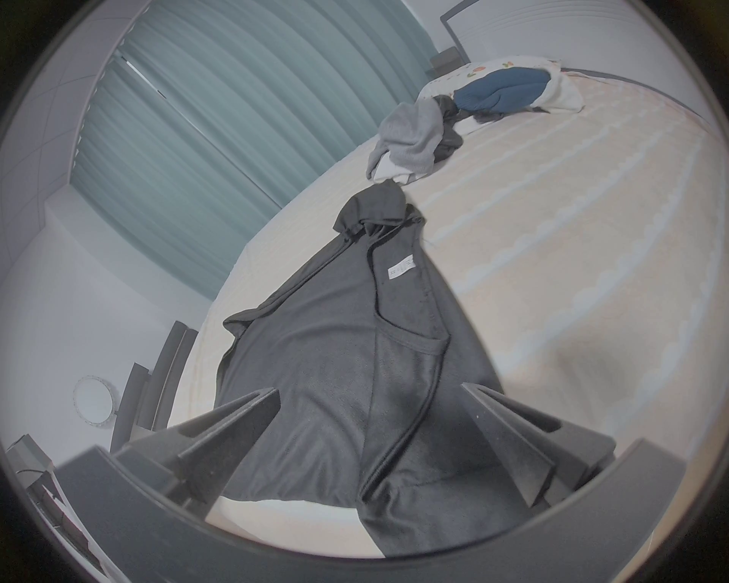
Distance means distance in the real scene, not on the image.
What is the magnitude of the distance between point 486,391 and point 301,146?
64.23 inches

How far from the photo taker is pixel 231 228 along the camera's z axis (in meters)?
1.535

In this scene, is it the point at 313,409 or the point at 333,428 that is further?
the point at 313,409

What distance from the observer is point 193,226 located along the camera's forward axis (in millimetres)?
1439

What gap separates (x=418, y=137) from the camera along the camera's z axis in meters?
0.287

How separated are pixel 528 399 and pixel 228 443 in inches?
6.31

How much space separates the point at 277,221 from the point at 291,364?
0.999 meters

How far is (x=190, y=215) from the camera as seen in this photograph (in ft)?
4.462

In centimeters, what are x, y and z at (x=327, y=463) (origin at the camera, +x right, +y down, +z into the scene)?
(-3.2, 15.0, 13.8)

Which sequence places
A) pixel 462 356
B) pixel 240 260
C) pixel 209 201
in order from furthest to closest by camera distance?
pixel 209 201
pixel 240 260
pixel 462 356

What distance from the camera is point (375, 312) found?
204 mm

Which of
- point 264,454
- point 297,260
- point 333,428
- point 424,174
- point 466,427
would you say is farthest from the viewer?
point 297,260

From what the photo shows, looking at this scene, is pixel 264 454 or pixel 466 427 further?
pixel 264 454

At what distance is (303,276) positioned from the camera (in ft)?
1.150

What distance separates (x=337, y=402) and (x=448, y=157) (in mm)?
434

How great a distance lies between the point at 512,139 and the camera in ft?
0.773

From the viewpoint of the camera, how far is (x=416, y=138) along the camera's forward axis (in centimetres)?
29.2

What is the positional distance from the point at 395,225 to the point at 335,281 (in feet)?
0.387

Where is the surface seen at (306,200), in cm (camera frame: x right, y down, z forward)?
(-26.1, -42.4, 83.7)

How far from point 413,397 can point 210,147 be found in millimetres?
1905

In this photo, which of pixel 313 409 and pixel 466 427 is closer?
pixel 466 427

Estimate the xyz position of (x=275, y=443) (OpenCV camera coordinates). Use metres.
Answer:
(-0.101, 0.173, 0.180)

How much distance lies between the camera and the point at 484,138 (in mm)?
283
